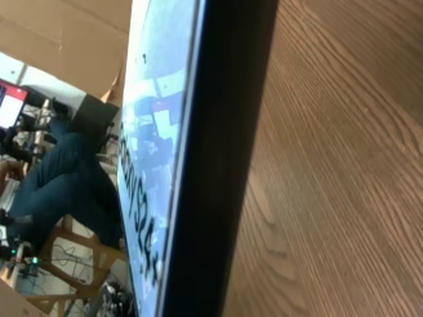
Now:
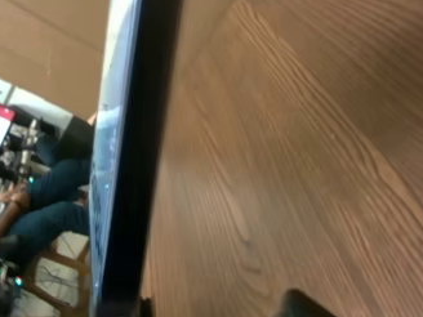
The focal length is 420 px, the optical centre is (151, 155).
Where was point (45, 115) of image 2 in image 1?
[58, 95]
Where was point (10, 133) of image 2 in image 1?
[23, 113]
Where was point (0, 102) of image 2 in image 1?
[13, 82]
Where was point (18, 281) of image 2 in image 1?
[35, 260]
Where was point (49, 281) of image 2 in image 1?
[65, 260]
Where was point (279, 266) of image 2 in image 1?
[306, 249]
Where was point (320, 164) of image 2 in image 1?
[352, 140]
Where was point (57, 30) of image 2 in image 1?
[67, 4]
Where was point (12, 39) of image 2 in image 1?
[21, 14]
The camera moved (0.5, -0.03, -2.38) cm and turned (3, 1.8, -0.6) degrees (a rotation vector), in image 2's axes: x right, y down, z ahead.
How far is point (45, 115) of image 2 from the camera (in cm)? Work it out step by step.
In image 1: (58, 95)
Lens distortion: small
Without the rotation = (58, 95) rotated by (-3, -1.8, 0.6) degrees = (45, 116)
Shift in y = 116 - 115 = 1 px, too small to triangulate
Depth ≈ 356.2 cm
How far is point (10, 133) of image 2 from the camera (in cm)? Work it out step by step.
In image 1: (23, 113)
Lens distortion: small
Without the rotation = (23, 113) rotated by (-3, -1.8, 0.6) degrees = (9, 133)
Shift in x = 9 - 10 = -1 px, too small to triangulate
Depth ≈ 341.4 cm
